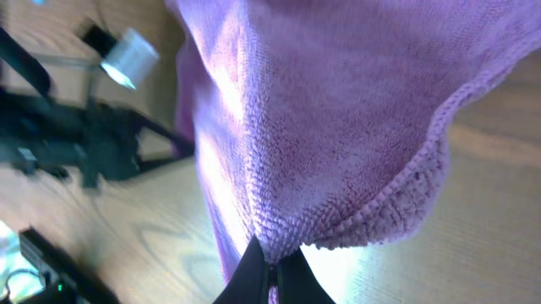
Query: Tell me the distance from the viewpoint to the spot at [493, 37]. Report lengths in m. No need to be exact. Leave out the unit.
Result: 0.16
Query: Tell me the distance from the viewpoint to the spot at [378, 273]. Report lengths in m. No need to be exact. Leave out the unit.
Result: 0.22
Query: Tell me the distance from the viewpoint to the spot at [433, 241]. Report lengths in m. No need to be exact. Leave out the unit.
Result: 0.20
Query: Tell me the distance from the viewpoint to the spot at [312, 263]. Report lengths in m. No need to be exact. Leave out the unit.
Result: 0.25
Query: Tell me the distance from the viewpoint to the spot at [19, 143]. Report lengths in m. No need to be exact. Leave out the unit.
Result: 0.20
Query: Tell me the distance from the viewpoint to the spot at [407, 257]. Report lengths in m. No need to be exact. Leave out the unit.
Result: 0.21
